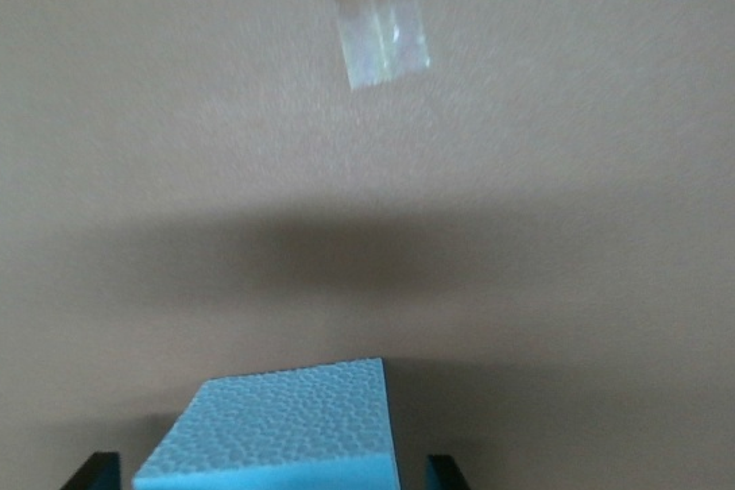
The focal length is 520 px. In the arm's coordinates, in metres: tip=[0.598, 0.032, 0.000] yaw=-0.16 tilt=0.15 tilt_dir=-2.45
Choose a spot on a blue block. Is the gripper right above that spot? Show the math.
Blue block: at (278, 479)
Going straight down, the gripper lands at: (274, 465)
Error right in the picture ≈ 0.009 m
Error up in the picture ≈ 0.026 m, after correcting for the viewing angle (in raw pixels, the point is below the landing spot)
Picture right, in the arm's axes = (cos(yaw), sin(yaw)) = (cos(-0.16), sin(-0.16)) = (0.987, -0.159)
Picture up, in the arm's axes = (-sin(yaw), cos(yaw)) = (0.159, 0.987)
Move = error right × picture right + error up × picture up = 0.009 × (0.987, -0.159) + 0.026 × (0.159, 0.987) = (0.013, 0.024) m
Goal = tip + move = (0.598, 0.032) + (0.013, 0.024) = (0.611, 0.056) m
Length of the move = √(0.013² + 0.024²) = 0.027 m
Lined up (within 0.02 m)? 0.027 ≥ 0.02, so no
